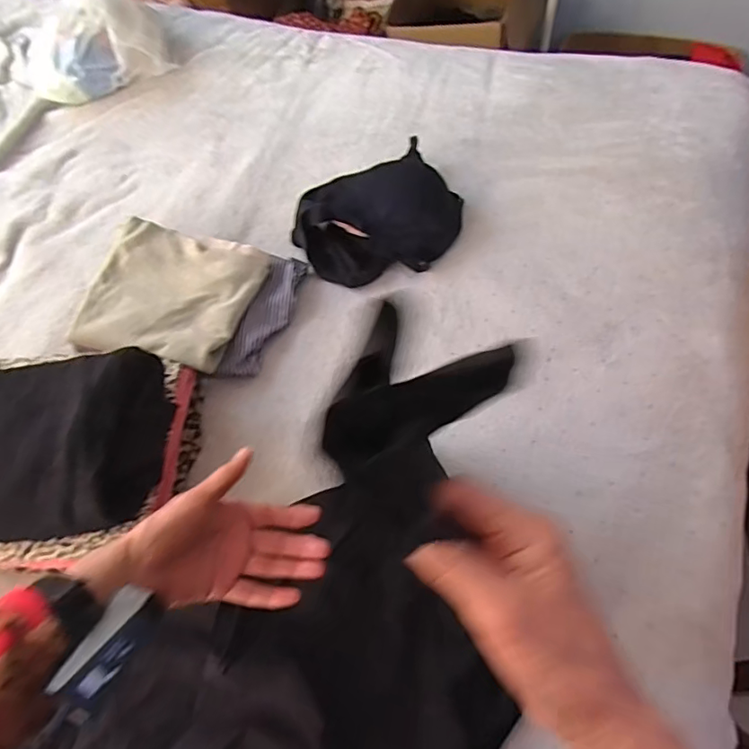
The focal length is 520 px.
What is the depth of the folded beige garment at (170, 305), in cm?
60.9
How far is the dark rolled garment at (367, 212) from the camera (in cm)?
67.5
